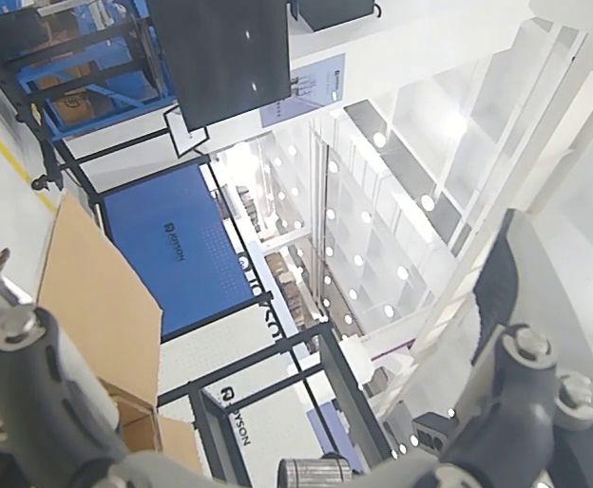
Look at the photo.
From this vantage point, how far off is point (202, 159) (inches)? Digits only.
156.5
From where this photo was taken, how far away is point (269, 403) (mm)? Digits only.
3125
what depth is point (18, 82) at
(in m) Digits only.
2.377
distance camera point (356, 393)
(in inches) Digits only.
40.7
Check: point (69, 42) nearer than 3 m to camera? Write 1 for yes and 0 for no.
1
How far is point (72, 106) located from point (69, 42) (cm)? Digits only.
68.6
